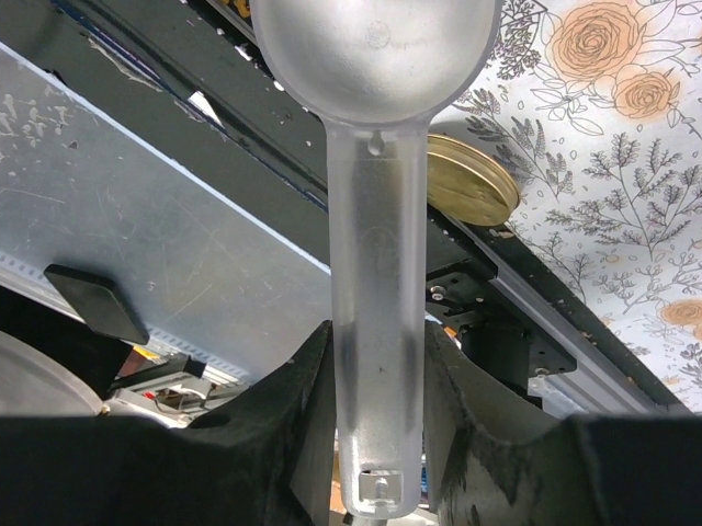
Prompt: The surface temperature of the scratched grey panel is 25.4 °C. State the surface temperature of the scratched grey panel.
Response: 25.4 °C

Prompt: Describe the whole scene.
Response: Black gripper fingers at the bottom hold a long-handled, silvery translucent scoop upright in the middle of the view. Behind it are a scratched grey panel, dark rails and a round gold-coloured lid or shallow tin. A white surface printed with orange flowers and grey leaves fills the upper right, and assorted clutter sits at the lower left.

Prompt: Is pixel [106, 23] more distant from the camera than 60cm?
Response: No.

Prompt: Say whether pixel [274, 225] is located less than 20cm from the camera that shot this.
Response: No.

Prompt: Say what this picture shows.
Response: A dark two-fingered gripper holds a pale, frosted-looking scoop above a cluttered work area with a floral-patterned surface to one side.

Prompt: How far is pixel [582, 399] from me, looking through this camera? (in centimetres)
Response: Somewhere near 54.0cm.

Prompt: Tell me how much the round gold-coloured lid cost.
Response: Can't tell from the photo.

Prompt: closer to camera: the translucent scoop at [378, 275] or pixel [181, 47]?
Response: I'd say the translucent scoop at [378, 275].

